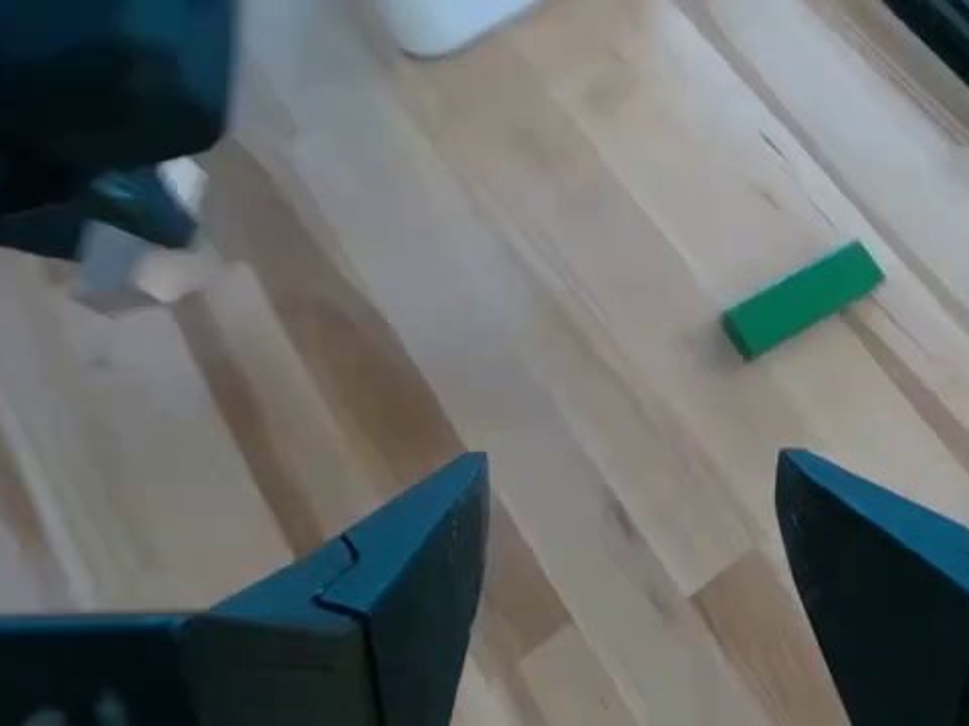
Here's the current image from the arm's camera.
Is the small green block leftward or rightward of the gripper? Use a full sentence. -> The lateral correction needed for the small green block is to the right.
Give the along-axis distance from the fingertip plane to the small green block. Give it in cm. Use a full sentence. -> Counting only the direction the gripper points, the small green block is ahead of the jaw tips by 19.8cm.
